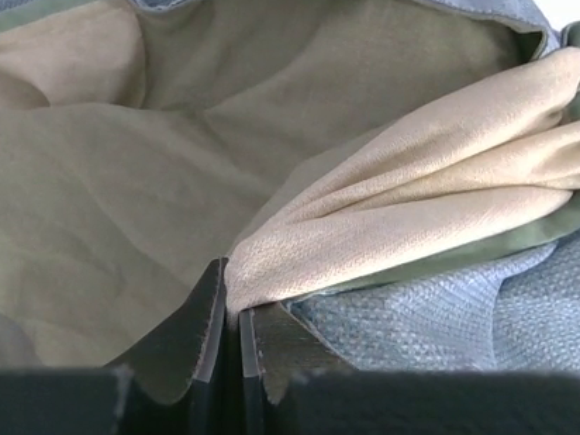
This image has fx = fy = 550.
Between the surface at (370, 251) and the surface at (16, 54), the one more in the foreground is the surface at (370, 251).
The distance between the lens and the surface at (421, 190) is 6 inches.
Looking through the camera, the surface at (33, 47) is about 11 inches away.
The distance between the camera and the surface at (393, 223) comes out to 6 inches.
